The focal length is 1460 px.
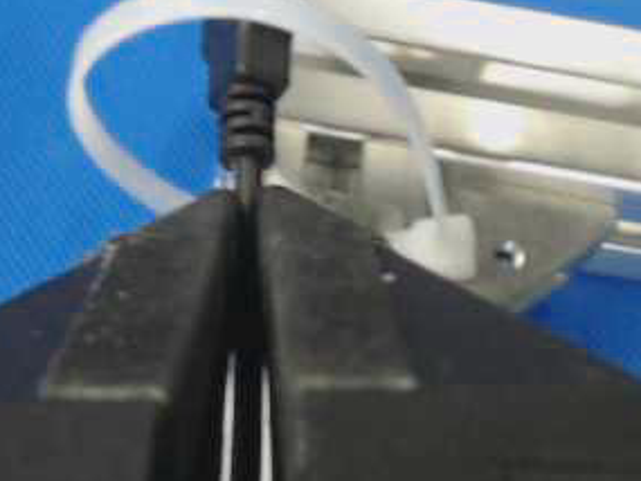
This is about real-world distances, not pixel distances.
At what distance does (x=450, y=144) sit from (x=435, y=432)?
12.5cm

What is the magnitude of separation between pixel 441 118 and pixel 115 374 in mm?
121

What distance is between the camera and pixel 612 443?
0.293 ft

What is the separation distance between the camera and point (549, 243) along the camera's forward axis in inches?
8.47

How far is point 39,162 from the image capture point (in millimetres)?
231

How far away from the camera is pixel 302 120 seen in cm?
21.1

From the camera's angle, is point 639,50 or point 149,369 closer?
point 149,369

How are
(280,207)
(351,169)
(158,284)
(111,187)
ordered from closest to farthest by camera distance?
(158,284)
(280,207)
(351,169)
(111,187)

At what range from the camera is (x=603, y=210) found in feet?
0.719

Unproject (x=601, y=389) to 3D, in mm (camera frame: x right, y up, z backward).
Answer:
(18, -10, -97)

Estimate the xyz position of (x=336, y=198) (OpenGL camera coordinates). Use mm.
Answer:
(2, 6, -204)

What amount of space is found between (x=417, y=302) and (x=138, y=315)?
2.2 centimetres

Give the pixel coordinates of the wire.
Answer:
(257, 23)

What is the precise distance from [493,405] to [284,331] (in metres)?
0.019

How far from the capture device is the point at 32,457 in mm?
88

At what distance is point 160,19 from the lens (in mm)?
149

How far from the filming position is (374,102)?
214mm
